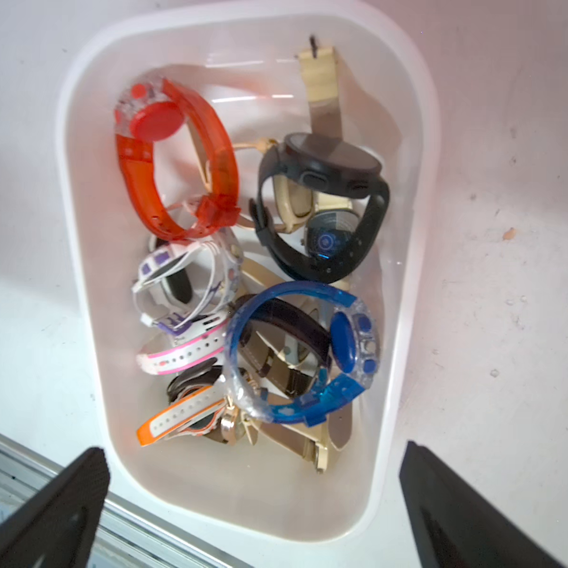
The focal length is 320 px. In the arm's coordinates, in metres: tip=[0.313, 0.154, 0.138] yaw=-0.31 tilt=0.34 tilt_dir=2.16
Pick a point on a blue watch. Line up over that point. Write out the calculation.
Blue watch: pixel (354, 344)
Where the gripper would land: (303, 344)
Gap right in the picture ≈ 0.027 m
Gap up in the picture ≈ 0.009 m
Picture right, in the arm's axes = (cos(yaw), sin(yaw)) = (cos(-0.31), sin(-0.31)) = (0.952, -0.305)
Picture up, in the arm's axes = (-sin(yaw), cos(yaw)) = (0.305, 0.952)
Move = gap right × picture right + gap up × picture up = 0.027 × (0.952, -0.305) + 0.009 × (0.305, 0.952) = (0.028, 0.000) m
Goal = tip + move = (0.313, 0.154) + (0.028, 0.000) = (0.341, 0.154) m
Length of the move = √(0.028² + 0.000²) = 0.028 m
Already lined up (within 0.02 m)? 0.028 ≥ 0.02, so no
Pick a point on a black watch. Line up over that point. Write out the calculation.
Black watch: pixel (323, 162)
Where the gripper would land: (303, 344)
Gap right in the picture ≈ 0.009 m
Gap up in the picture ≈ 0.085 m
Picture right, in the arm's axes = (cos(yaw), sin(yaw)) = (cos(-0.31), sin(-0.31)) = (0.952, -0.305)
Picture up, in the arm's axes = (-sin(yaw), cos(yaw)) = (0.305, 0.952)
Move = gap right × picture right + gap up × picture up = 0.009 × (0.952, -0.305) + 0.085 × (0.305, 0.952) = (0.034, 0.078) m
Goal = tip + move = (0.313, 0.154) + (0.034, 0.078) = (0.347, 0.232) m
Length of the move = √(0.034² + 0.078²) = 0.085 m
Already lined up (within 0.02 m)? 0.085 ≥ 0.02, so no
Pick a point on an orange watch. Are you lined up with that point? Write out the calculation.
Orange watch: pixel (158, 103)
Where the gripper would land: (303, 344)
Gap right in the picture ≈ -0.073 m
Gap up in the picture ≈ 0.112 m
Picture right, in the arm's axes = (cos(yaw), sin(yaw)) = (cos(-0.31), sin(-0.31)) = (0.952, -0.305)
Picture up, in the arm's axes = (-sin(yaw), cos(yaw)) = (0.305, 0.952)
Move = gap right × picture right + gap up × picture up = -0.073 × (0.952, -0.305) + 0.112 × (0.305, 0.952) = (-0.035, 0.129) m
Goal = tip + move = (0.313, 0.154) + (-0.035, 0.129) = (0.278, 0.283) m
Length of the move = √((-0.035)² + 0.129²) = 0.134 m
Lined up (within 0.02 m)? 0.134 ≥ 0.02, so no
